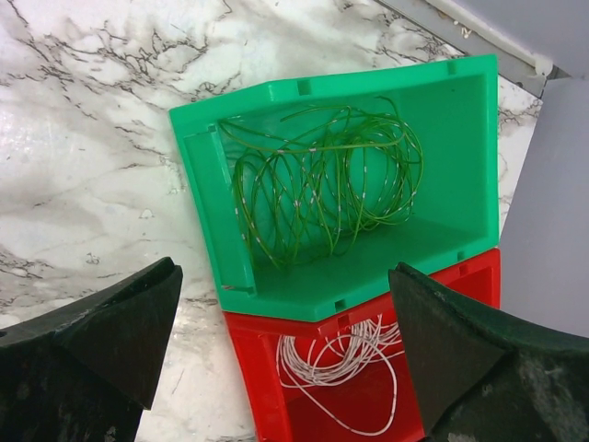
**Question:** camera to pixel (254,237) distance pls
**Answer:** About 9.4 inches

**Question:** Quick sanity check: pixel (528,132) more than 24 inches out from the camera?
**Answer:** No

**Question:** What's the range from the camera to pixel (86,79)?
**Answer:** About 7.7 inches

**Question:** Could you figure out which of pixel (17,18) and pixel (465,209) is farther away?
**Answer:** Pixel (465,209)

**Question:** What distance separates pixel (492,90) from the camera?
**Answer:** About 8.2 inches

